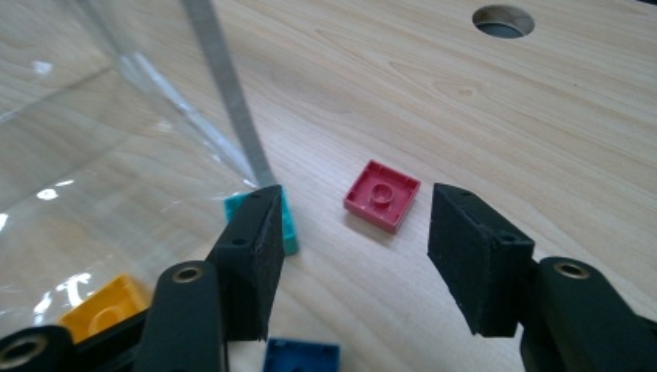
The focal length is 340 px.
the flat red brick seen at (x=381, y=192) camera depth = 18.9 centimetres
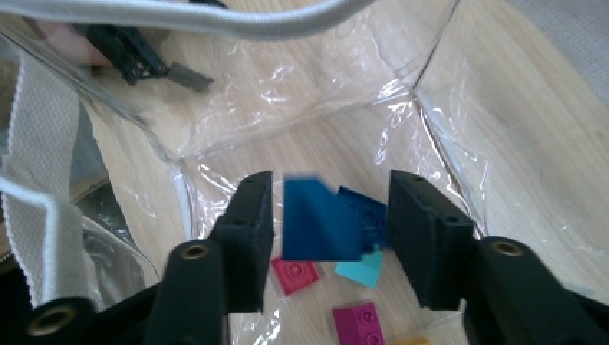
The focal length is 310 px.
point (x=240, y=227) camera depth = 7.3 centimetres
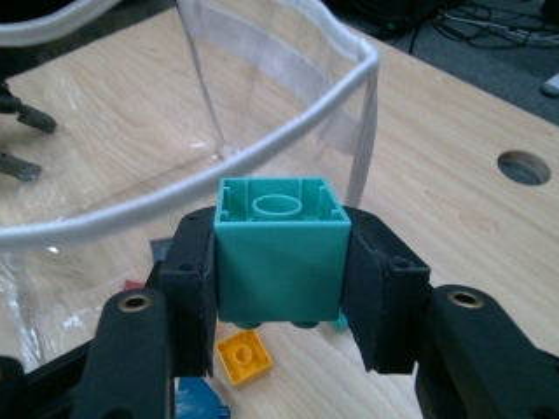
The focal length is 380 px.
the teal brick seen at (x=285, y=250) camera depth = 9.0 centimetres
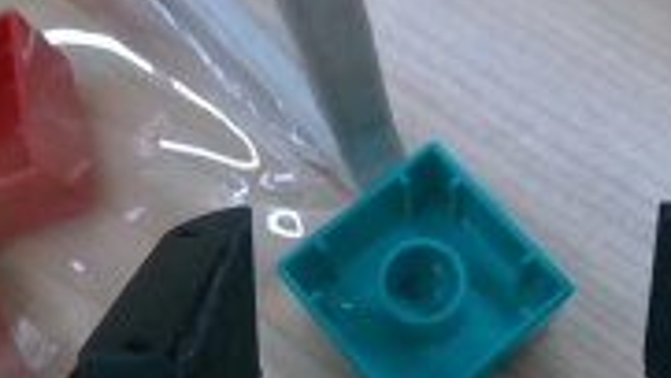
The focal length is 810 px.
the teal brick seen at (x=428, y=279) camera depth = 12.2 centimetres
